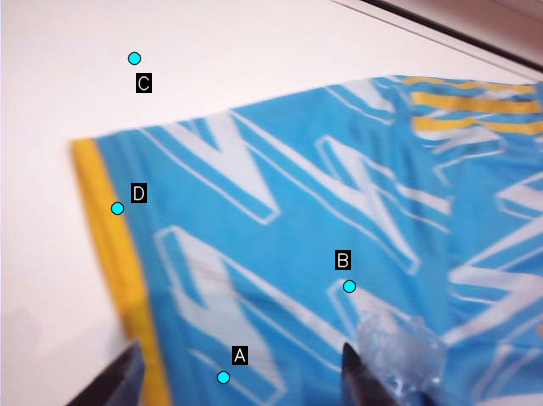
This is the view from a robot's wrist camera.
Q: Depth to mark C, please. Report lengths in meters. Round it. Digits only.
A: 0.24
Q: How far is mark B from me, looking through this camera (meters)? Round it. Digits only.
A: 0.21
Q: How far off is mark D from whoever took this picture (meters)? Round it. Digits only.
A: 0.19
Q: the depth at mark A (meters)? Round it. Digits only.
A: 0.17
